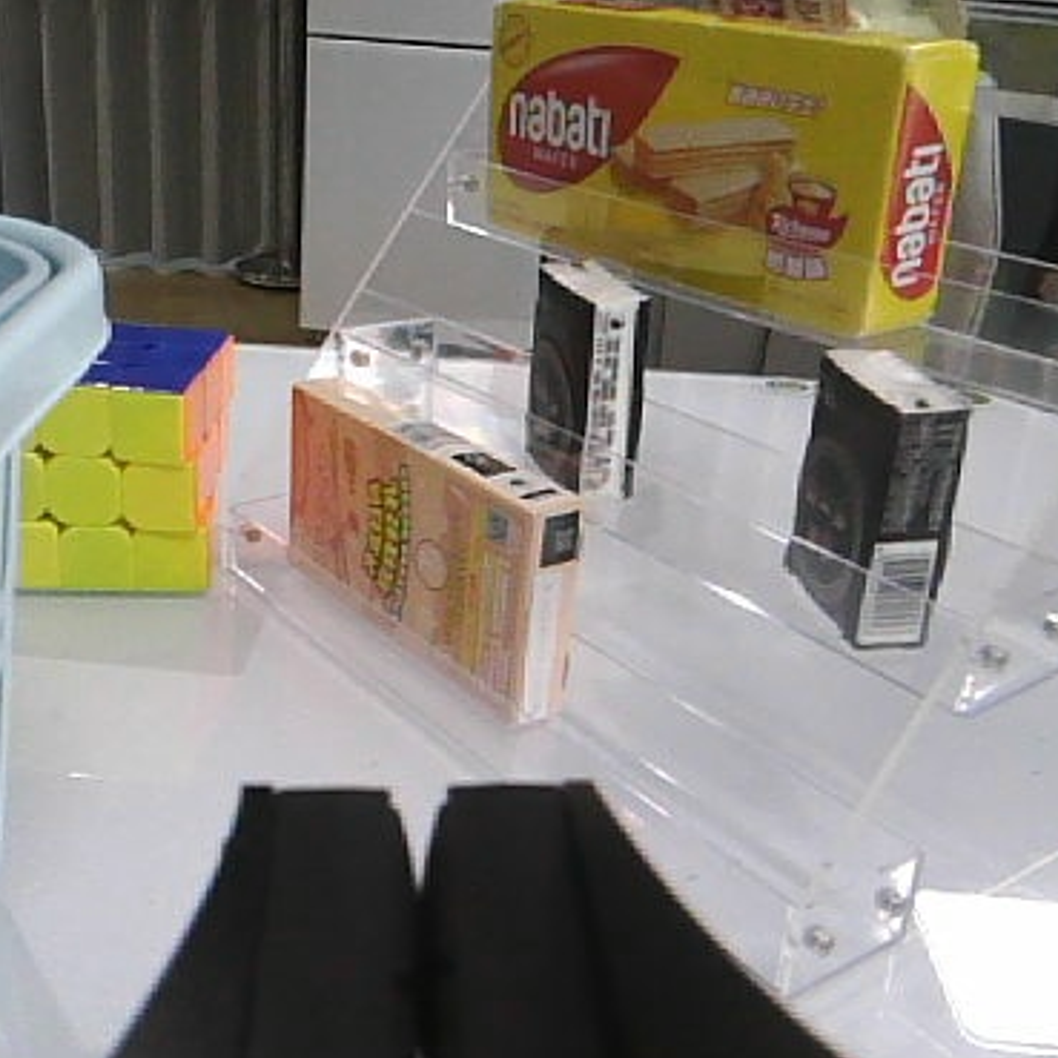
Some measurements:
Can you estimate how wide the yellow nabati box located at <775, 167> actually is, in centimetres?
9 centimetres
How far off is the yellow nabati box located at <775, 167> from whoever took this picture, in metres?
0.47 metres
